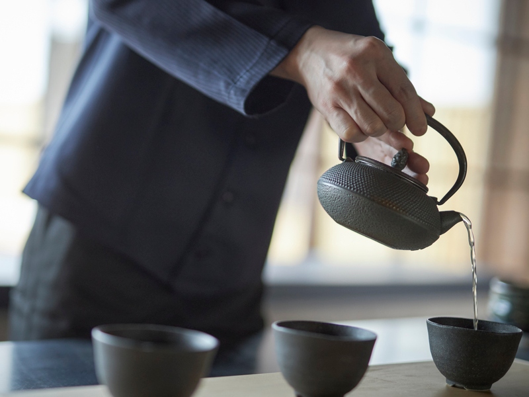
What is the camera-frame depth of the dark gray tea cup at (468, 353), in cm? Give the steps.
Opposite edges: (428, 334), (522, 334)
True span across the view ≈ 9.2 cm
Span in pixels = 522 − 428 = 94 px
Focal length ≈ 1120 px
Distance from the camera = focal length × true span / span in pixels = 1120 × 9.2 / 94 = 109.6 cm
